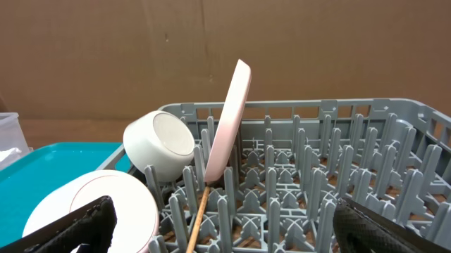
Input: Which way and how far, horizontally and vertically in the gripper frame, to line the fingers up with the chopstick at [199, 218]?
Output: Left by 3.2 centimeters / down by 16.0 centimeters.
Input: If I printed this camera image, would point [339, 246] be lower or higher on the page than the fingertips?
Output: Lower.
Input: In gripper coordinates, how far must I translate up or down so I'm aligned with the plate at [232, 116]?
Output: Down by 2.8 centimeters.
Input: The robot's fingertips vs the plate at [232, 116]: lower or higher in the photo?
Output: Lower.
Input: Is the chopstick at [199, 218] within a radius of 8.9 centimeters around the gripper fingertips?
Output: No.
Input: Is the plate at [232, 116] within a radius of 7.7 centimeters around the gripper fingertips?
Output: No.
